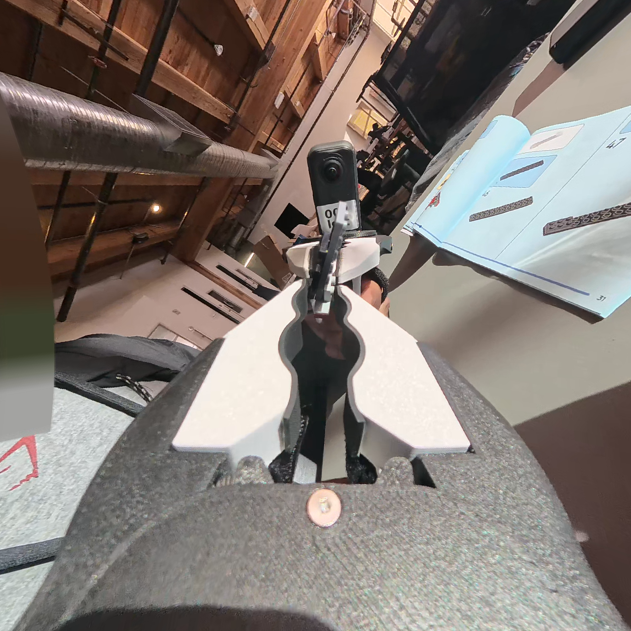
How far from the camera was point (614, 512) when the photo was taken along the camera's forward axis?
88mm

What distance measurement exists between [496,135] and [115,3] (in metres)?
3.156

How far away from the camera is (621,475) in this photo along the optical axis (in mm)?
91

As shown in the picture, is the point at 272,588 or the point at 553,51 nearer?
the point at 272,588

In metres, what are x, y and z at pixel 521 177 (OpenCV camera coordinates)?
(0.176, -0.119, 0.235)

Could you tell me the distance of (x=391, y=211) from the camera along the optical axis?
408.8 centimetres

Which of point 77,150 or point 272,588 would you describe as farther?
point 77,150

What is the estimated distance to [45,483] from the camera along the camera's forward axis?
0.190 metres

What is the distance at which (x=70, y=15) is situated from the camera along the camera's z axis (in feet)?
6.598

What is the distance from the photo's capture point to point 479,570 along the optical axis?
4.4cm

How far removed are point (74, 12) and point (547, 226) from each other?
3.295 meters

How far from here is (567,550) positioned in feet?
0.159

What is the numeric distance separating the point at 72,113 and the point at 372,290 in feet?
8.342

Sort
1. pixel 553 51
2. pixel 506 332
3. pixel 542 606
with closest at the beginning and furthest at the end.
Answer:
pixel 542 606 → pixel 506 332 → pixel 553 51

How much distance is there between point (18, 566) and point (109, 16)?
10.803 feet

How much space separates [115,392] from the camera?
0.266m

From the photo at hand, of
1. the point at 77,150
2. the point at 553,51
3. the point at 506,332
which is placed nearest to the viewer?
the point at 506,332

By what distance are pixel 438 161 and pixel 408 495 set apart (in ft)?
3.592

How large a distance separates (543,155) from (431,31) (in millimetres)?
1223

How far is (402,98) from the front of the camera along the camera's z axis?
1.195 metres

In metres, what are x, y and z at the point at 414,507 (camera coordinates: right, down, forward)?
(0.018, 0.034, 0.051)

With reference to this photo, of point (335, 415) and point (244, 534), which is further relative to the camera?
point (335, 415)

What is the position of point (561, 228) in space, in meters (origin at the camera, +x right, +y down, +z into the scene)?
(0.151, -0.054, 0.168)
